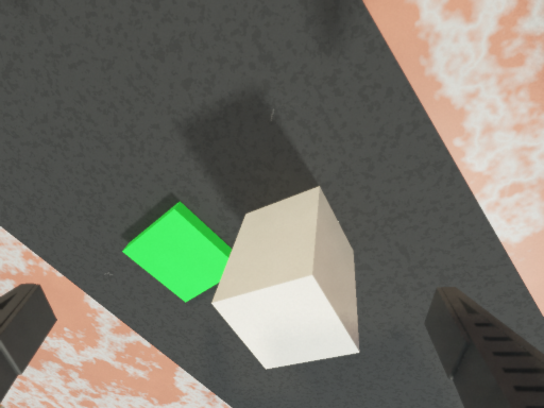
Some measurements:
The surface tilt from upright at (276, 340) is 90 deg.
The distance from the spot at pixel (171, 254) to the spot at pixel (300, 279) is 105 millimeters.
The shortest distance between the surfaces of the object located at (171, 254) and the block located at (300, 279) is 18 millimeters.
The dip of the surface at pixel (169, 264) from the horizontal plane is 0 deg.
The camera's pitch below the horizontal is 56 deg.
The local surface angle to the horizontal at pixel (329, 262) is 90 deg.
